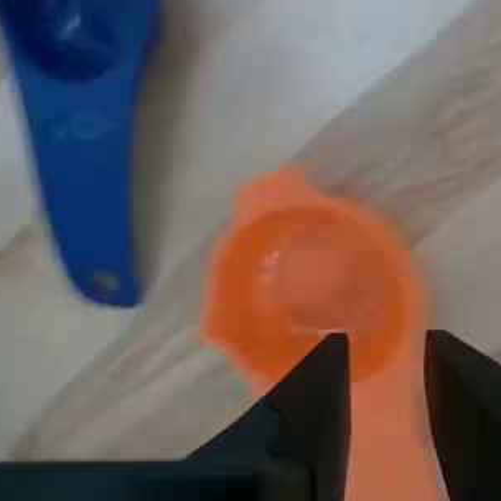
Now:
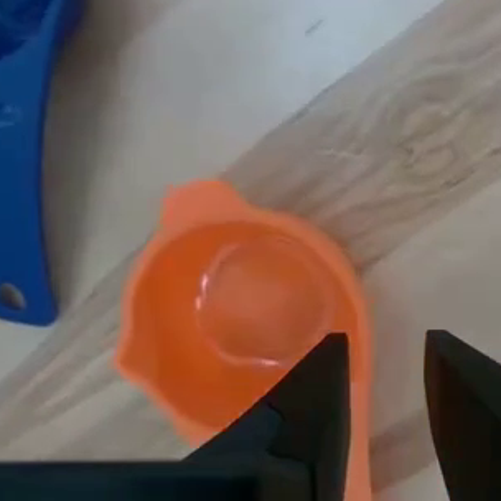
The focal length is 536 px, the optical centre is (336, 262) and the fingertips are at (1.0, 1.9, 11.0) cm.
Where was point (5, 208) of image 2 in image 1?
[100, 205]
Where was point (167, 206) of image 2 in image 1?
[244, 195]
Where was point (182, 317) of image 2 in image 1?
[256, 293]
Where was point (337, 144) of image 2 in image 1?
[382, 135]
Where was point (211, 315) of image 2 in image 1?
[282, 291]
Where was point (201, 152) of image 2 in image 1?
[265, 145]
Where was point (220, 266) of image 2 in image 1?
[287, 247]
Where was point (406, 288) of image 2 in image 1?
[450, 260]
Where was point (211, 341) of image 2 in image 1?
[283, 314]
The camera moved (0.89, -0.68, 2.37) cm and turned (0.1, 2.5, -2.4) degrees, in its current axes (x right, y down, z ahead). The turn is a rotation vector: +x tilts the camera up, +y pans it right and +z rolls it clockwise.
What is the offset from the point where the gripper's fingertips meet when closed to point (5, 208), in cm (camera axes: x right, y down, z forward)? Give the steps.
In image 1: (100, 205)
Lens distortion: small
Corrected for the turn = (100, 205) rotated by (-0.1, -2.5, 2.4) degrees = (74, 194)
Parallax in x = 74 - 5 = 69 px
Pixels from centre = 74 - 336 = -262 px
Depth = (focal length · move right - pixels from centre · move ahead) / parallax = (536 · 0.89 - (-262) · 2.37) / 69 = (477.04 - (-620.94)) / 69 = 1097.98 / 69 = 15.9 cm
Right of the camera = (x - centre x) · depth / focal length = (5 - 336) · 15.9 / 536 = -9.8 cm
Down from the camera = (y - centre y) · depth / focal length = (208 - 262) · 15.9 / 536 = -1.6 cm
Offset = (right, down, depth) - fingertips = (-9.8, -1.6, 15.9) - (1.0, 1.9, 11.0) = (-10.8, -3.5, 4.9) cm
Between the fingers? no
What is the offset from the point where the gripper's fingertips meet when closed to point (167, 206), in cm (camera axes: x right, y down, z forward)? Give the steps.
In image 1: (244, 195)
Lens distortion: small
Corrected for the turn = (244, 195) rotated by (-0.1, -2.5, 2.4) degrees = (223, 191)
Parallax in x = 223 - 167 = 56 px
Pixels from centre = 223 - 336 = -113 px
Depth = (focal length · move right - pixels from centre · move ahead) / parallax = (536 · 0.89 - (-113) · 2.37) / 56 = (477.04 - (-267.81)) / 56 = 744.85 / 56 = 13.3 cm
Right of the camera = (x - centre x) · depth / focal length = (167 - 336) · 13.3 / 536 = -4.2 cm
Down from the camera = (y - centre y) · depth / focal length = (206 - 262) · 13.3 / 536 = -1.4 cm
Offset = (right, down, depth) - fingertips = (-4.2, -1.4, 13.3) - (1.0, 1.9, 11.0) = (-5.2, -3.3, 2.3) cm
Between the fingers? no
